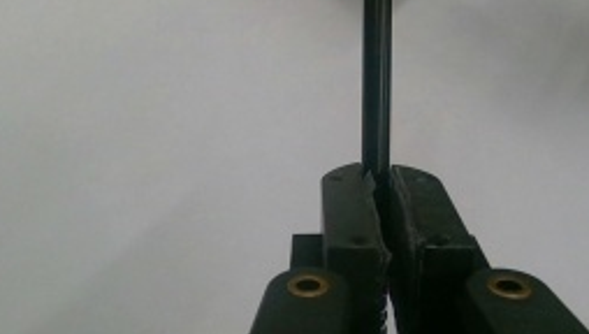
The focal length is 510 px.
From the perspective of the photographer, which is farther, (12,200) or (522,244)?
(522,244)

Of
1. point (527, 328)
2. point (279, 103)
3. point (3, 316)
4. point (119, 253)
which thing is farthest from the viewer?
point (279, 103)

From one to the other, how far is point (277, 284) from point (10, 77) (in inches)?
7.87

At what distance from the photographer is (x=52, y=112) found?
0.218 metres

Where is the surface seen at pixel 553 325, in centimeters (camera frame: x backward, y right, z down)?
(-6.3, 3.4, 2.1)

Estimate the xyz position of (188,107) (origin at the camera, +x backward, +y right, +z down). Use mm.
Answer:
(-235, -48, -26)

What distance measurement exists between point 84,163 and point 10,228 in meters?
0.037

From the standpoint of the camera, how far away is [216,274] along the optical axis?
18.4 centimetres

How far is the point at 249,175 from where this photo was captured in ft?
0.711

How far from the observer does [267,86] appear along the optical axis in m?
0.256

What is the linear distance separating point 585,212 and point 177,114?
0.205 meters

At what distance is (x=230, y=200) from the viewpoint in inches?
8.13

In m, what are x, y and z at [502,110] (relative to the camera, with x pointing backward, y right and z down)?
(-0.285, 0.120, -0.033)

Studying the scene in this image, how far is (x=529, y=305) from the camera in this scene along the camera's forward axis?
0.068 m

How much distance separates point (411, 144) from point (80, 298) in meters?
0.163

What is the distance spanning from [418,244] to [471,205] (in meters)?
0.165

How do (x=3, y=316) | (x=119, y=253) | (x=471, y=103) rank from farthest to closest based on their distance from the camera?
(x=471, y=103) → (x=119, y=253) → (x=3, y=316)

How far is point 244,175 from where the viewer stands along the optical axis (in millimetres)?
216

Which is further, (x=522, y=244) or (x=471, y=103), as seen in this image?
(x=471, y=103)

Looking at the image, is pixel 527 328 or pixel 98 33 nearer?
pixel 527 328

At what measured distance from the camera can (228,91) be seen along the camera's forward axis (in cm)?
24.8

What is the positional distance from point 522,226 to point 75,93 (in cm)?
21.1

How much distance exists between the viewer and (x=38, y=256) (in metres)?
0.175
